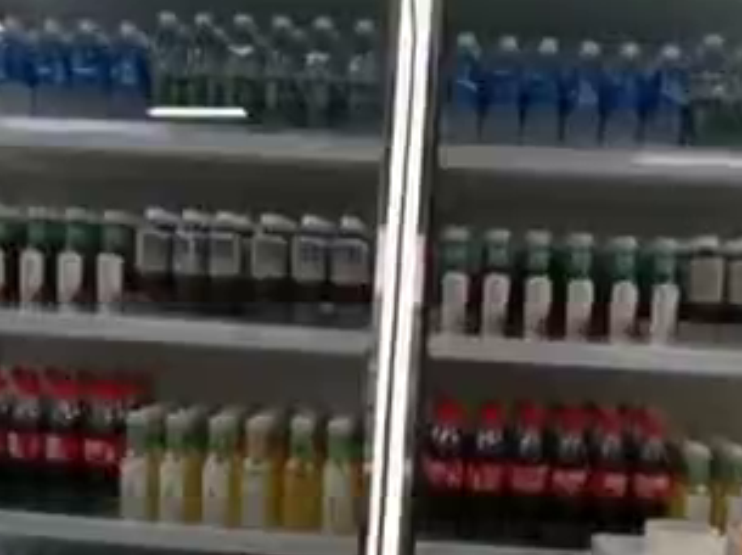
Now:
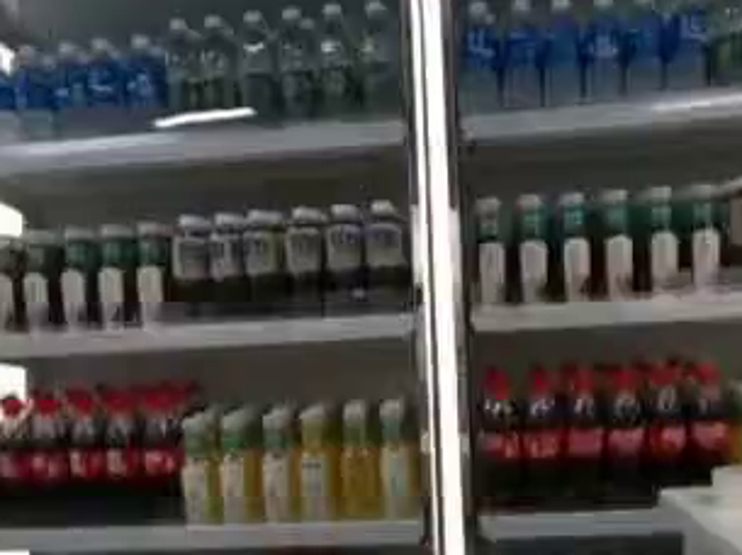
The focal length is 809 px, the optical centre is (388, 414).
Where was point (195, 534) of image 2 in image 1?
[128, 529]
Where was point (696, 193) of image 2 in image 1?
[660, 247]
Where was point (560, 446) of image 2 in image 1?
[503, 480]
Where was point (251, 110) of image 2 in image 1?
[234, 112]
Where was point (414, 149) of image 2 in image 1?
[389, 170]
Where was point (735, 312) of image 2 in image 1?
[685, 368]
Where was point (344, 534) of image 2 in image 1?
[278, 545]
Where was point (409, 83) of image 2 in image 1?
[391, 105]
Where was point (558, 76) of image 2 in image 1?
[538, 117]
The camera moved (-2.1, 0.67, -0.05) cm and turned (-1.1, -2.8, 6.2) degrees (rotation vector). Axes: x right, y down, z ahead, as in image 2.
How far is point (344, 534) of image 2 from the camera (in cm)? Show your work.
Same point in image 1: (278, 545)
Lens distortion: small
With the camera's turn undone = (278, 545) rotated by (1.1, 2.8, -6.2) degrees = (332, 537)
Parallax in x = 332 - 344 = -12 px
Pixels from centre = 332 - 388 = -56 px
Depth = (focal length · move right - pixels from centre · move ahead) / parallax = (809 · (-2.1) - (-56) · (-0.05)) / (-12) = (-1698.9 - 2.8) / (-12) = -1701.7 / (-12) = 141.8 cm
